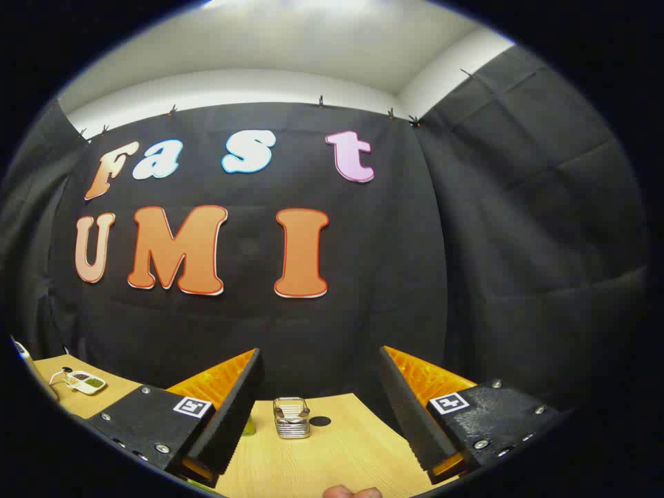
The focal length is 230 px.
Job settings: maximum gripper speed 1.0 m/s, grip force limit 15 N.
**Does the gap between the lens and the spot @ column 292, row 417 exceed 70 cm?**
no

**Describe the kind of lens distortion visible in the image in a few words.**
Strong fisheye distortion with dark corners

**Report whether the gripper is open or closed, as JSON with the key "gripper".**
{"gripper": "open"}

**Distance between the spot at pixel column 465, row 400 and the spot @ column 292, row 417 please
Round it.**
43 cm

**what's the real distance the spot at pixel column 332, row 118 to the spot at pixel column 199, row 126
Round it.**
55 cm

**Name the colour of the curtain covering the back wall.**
Black

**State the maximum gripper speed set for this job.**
1.0 m/s

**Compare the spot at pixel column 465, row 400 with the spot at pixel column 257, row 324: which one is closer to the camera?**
the spot at pixel column 465, row 400

